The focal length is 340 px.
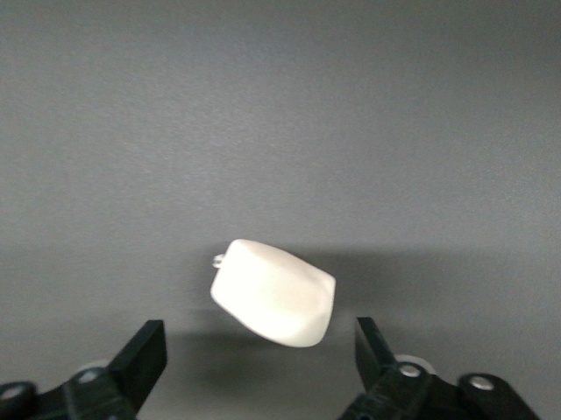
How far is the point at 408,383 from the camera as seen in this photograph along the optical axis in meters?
0.101

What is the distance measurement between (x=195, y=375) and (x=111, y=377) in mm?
87

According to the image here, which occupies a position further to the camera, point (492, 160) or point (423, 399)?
point (492, 160)

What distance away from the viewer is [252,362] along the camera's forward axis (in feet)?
0.624

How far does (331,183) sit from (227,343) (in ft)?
0.352

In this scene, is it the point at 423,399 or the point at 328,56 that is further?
the point at 328,56

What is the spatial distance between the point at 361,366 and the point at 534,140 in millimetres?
160

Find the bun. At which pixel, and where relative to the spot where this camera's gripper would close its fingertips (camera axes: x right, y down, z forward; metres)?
[273,293], offset (0.006, -0.023, 0.002)

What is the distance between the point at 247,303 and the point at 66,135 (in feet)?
0.454

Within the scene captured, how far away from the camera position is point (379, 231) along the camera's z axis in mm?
190

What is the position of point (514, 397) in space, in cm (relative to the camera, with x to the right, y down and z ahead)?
(6.4, 5.1, 9.3)

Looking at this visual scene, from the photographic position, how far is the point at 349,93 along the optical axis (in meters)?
0.189

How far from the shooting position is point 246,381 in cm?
19.0

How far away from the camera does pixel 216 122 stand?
189mm

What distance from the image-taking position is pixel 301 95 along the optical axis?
18.9 centimetres

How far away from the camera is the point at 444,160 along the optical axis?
19.0 centimetres

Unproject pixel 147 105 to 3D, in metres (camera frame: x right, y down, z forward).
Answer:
(-0.076, -0.061, 0.189)
